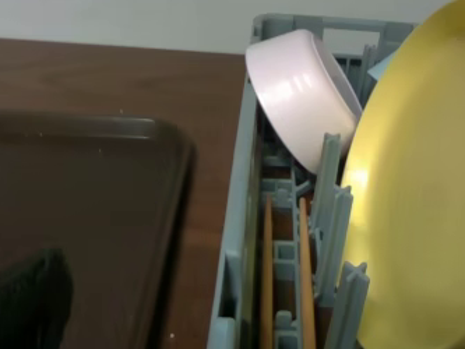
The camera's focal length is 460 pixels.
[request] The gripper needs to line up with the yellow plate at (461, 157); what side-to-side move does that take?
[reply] Close to 9cm to the right.
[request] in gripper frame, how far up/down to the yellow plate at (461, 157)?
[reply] The gripper should go 5cm down.
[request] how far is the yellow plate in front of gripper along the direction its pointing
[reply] 14cm.
